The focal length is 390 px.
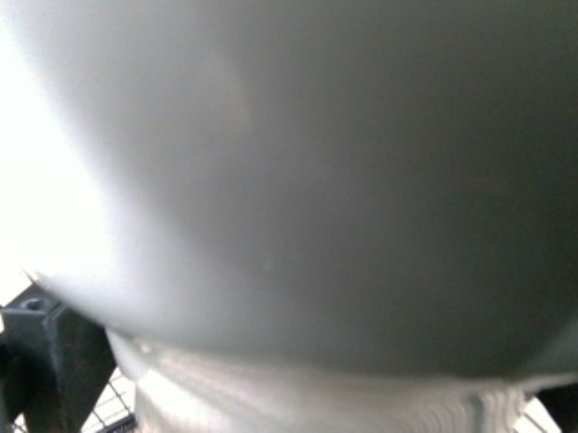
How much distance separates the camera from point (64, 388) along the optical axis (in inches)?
2.45

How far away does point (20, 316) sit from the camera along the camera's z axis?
5.9cm

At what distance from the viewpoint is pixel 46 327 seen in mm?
59

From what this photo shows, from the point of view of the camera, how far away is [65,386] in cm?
6.2
